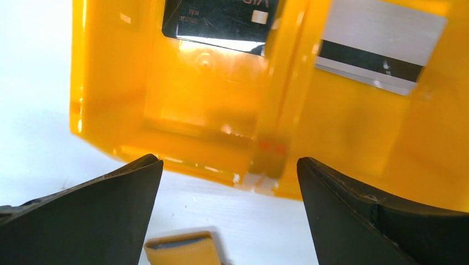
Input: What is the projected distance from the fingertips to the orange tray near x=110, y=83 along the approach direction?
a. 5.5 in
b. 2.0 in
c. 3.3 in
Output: b.
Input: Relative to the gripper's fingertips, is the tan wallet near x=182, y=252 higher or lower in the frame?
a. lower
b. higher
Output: a.
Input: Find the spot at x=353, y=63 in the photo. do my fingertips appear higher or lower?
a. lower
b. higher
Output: a.
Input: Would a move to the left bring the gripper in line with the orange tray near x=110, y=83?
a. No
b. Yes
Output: b.
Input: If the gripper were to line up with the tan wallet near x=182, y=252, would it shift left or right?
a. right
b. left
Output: b.
